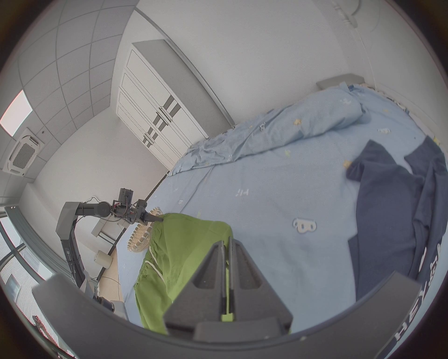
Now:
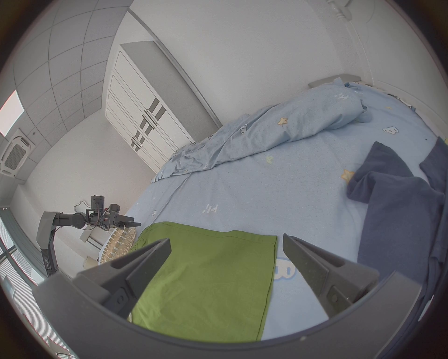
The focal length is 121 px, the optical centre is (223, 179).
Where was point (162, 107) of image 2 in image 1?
[177, 104]
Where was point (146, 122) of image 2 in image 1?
[160, 118]
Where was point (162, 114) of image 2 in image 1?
[177, 111]
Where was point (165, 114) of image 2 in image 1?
[180, 111]
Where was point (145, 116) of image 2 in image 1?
[159, 113]
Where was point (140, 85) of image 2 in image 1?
[154, 83]
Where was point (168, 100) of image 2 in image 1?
[182, 97]
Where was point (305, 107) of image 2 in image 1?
[316, 110]
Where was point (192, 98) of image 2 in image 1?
[205, 96]
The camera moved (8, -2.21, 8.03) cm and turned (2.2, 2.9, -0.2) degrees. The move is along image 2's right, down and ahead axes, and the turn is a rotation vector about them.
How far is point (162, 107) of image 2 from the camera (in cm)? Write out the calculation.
Same point in image 1: (177, 104)
Lens distortion: too large to triangulate
Depth by eye ≈ 107.7 cm
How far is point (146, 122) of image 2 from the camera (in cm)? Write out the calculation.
Same point in image 1: (160, 118)
Lens distortion: too large to triangulate
Depth by eye ≈ 132.3 cm
